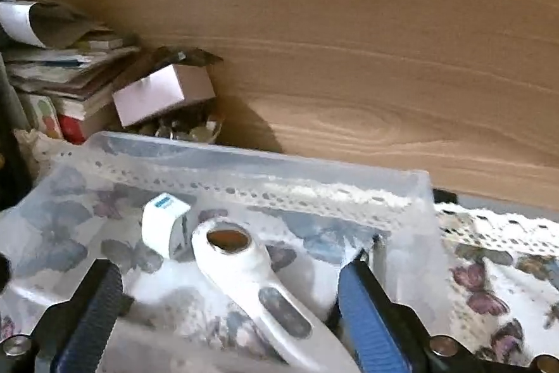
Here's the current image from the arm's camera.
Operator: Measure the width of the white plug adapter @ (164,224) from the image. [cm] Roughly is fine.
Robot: ~3 cm
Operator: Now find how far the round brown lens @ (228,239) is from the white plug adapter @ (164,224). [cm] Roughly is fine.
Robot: ~5 cm
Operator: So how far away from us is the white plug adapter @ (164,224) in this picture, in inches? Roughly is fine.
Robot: ~11 in
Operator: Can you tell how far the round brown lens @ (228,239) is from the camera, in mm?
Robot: ~252 mm
